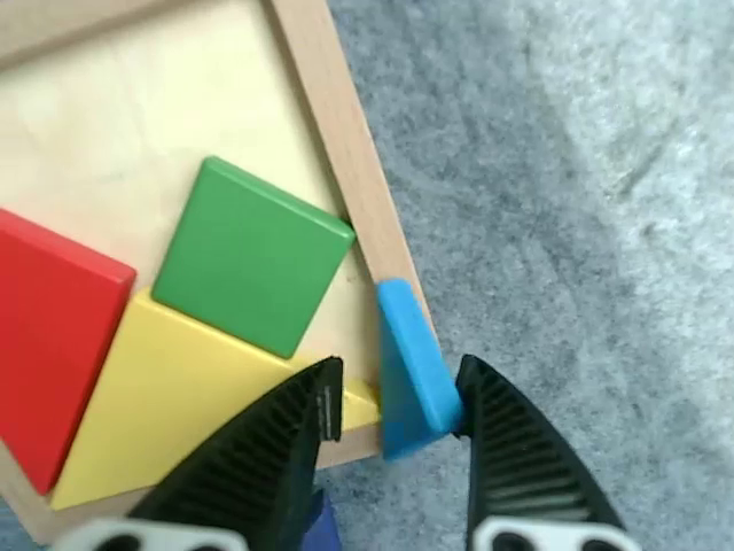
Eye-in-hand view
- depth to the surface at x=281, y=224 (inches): 4
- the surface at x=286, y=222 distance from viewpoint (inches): 4
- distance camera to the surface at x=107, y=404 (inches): 5
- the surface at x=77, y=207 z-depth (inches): 5
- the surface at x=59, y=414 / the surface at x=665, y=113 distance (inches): 6
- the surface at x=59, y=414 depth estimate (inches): 5
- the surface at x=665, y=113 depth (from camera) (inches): 5
